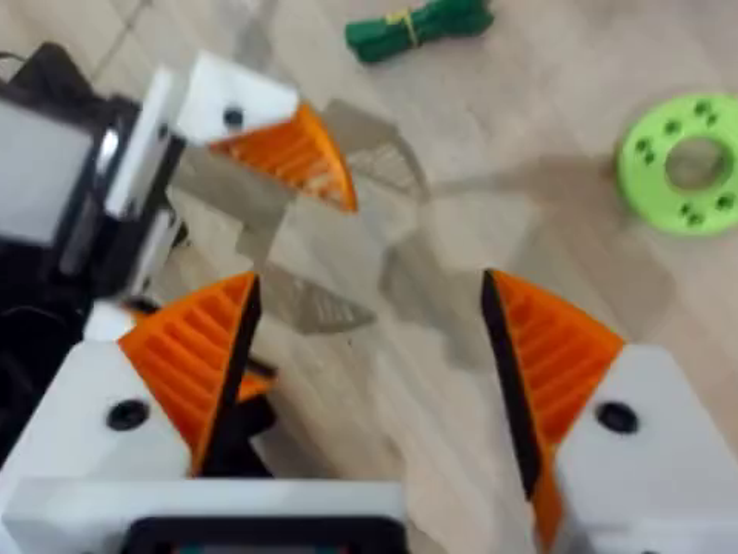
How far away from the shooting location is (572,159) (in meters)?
0.39

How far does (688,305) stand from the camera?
381 millimetres

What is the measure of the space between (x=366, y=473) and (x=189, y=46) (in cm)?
37.4

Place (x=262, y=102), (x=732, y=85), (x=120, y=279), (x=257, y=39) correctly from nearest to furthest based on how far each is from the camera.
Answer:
1. (x=262, y=102)
2. (x=120, y=279)
3. (x=732, y=85)
4. (x=257, y=39)

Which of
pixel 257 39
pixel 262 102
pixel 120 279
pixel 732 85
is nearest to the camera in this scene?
pixel 262 102

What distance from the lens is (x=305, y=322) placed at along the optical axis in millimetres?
458

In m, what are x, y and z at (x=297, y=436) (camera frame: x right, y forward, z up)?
(-0.061, 0.477, -0.135)

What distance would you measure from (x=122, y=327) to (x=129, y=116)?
10.3 cm

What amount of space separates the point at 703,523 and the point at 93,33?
530mm

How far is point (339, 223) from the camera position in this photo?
17.17 inches

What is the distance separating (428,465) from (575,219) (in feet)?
0.72

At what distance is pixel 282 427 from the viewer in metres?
0.48

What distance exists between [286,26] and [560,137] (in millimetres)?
218

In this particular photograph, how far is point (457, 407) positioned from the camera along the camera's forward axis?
43.5 cm

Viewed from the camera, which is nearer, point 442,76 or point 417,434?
point 442,76

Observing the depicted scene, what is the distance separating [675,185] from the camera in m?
0.37

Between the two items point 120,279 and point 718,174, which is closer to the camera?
point 120,279

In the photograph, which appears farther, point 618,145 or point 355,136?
point 355,136

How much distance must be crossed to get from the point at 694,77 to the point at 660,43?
30 mm

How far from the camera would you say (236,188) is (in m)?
0.45

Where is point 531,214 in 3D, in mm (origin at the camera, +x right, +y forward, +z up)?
(114, 398, 44)

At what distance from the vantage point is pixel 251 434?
474 millimetres

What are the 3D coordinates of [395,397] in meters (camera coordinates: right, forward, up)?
(0.021, 0.448, -0.096)
